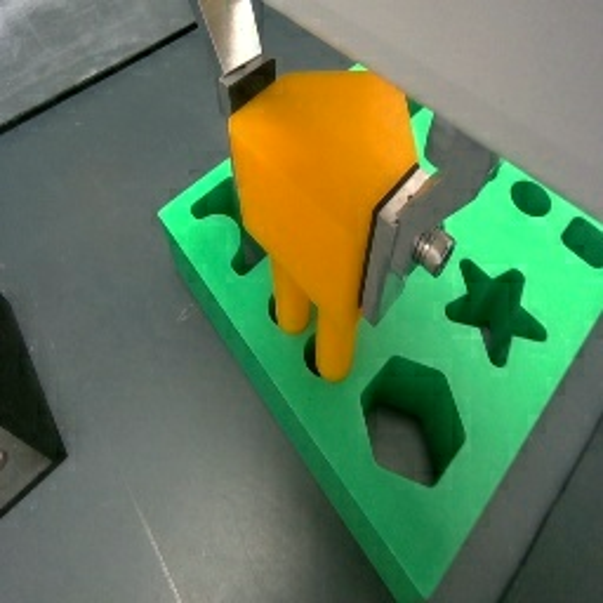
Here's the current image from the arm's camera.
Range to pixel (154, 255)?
30.1 cm
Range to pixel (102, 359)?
26.2 cm
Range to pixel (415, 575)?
15.8 cm
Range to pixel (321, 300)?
15.6 cm
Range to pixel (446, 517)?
16.7 cm
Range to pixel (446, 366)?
19.9 cm
